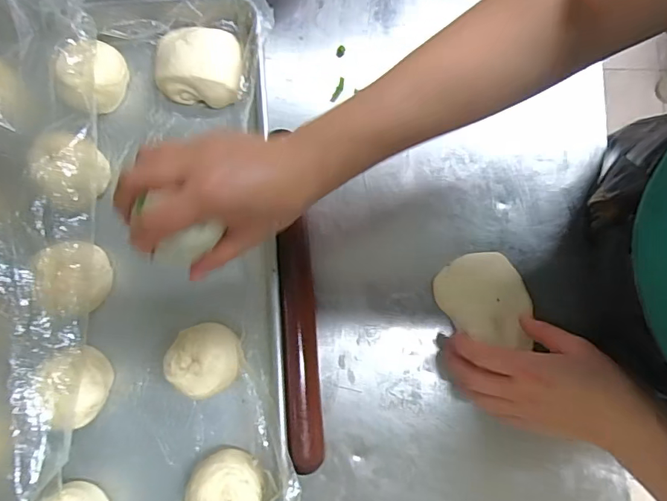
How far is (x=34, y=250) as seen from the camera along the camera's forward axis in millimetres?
395

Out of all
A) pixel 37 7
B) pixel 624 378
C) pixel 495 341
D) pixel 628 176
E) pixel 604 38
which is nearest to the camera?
pixel 604 38

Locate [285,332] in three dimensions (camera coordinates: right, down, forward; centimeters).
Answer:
(-4.7, 8.1, 44.5)

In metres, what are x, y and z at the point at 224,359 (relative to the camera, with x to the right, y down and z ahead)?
(-0.099, 0.100, 0.414)

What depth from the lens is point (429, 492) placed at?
0.434 m

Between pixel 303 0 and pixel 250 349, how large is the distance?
0.400 metres

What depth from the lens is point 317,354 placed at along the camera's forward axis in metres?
0.452

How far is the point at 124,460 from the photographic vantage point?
444 millimetres

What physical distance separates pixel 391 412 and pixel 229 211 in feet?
0.875

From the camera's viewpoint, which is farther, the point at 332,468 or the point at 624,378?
the point at 332,468

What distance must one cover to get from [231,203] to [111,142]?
0.274 meters

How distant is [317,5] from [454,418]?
477 mm

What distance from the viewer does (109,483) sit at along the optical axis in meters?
0.442

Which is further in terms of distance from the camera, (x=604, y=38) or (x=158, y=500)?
(x=158, y=500)

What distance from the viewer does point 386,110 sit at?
0.309 meters

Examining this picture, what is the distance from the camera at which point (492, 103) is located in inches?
12.75

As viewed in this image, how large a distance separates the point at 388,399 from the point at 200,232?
261 mm

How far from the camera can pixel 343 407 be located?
443mm

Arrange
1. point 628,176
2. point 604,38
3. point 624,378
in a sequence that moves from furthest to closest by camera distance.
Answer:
point 628,176
point 624,378
point 604,38

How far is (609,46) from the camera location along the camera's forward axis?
11.87 inches

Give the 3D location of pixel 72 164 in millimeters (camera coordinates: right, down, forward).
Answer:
(-237, -78, 414)

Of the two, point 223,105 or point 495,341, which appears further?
point 223,105

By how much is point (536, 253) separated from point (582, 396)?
6.62 inches
